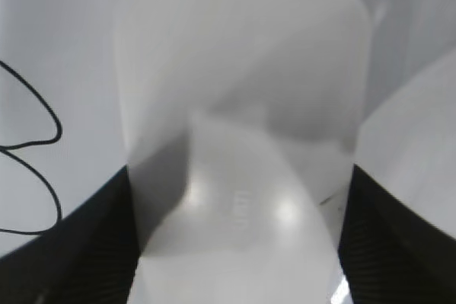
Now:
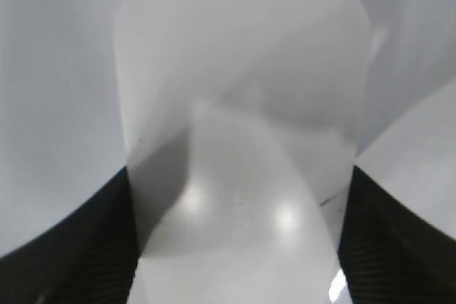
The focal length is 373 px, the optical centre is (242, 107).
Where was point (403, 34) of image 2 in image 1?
out of view
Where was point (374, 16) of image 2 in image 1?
out of view
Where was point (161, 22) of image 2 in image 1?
out of view
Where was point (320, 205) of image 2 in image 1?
moved
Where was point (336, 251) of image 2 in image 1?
moved
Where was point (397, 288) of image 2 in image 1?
on the gripper
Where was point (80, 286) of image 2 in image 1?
on the gripper
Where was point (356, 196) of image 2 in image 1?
on the gripper
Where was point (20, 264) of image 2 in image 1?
on the gripper
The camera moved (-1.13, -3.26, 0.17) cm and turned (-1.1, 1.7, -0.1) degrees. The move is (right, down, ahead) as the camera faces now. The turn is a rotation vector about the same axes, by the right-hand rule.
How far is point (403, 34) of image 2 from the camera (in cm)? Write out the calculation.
Same point in image 1: out of view, so can't triangulate
Estimated depth ≈ 10.8 cm
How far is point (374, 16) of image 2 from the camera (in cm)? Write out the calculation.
Same point in image 1: out of view, so can't triangulate
Estimated depth ≈ 10.6 cm
